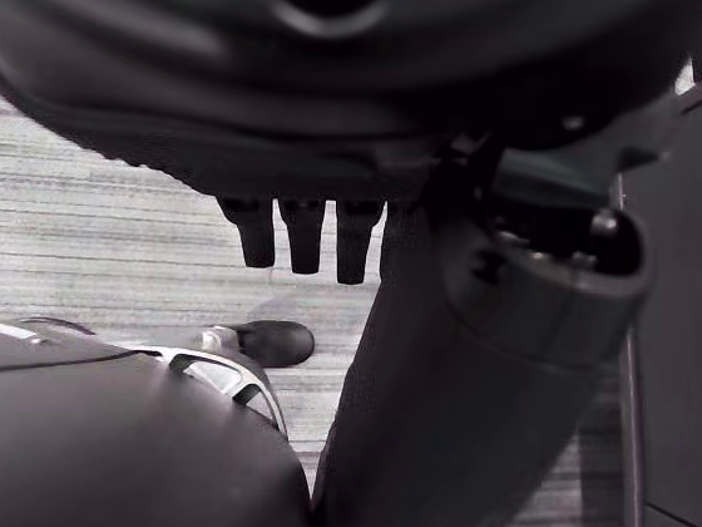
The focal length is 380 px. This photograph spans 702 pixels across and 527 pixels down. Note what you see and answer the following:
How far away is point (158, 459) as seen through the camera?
0.079 m

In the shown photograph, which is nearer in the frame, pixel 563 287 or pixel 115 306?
pixel 563 287

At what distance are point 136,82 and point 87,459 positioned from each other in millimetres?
69

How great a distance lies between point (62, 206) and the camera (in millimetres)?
612

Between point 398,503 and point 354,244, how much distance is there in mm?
100

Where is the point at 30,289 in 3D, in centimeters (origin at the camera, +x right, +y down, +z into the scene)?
(-50.5, 4.1, 57.9)

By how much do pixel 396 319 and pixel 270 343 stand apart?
53.7 centimetres

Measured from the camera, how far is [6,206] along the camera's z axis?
23.50 inches

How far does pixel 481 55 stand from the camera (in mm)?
44

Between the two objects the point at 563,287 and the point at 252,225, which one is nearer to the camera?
the point at 563,287

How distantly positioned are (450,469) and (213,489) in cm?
5.2

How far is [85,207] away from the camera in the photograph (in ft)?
2.028

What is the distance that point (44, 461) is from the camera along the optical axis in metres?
0.066

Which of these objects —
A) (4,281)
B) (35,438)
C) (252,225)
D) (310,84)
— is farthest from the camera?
(4,281)

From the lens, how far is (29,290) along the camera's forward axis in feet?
1.897

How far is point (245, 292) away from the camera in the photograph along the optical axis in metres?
0.628

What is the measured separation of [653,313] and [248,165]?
47.3 cm

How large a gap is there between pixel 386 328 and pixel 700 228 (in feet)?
1.390

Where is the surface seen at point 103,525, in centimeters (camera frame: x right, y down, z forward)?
(-4.2, 4.4, 6.0)

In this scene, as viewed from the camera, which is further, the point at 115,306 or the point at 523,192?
the point at 115,306

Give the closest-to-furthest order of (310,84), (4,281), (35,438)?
(310,84), (35,438), (4,281)

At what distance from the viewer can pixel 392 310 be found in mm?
69

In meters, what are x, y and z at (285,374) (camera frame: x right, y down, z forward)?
(-0.109, 0.185, 0.613)
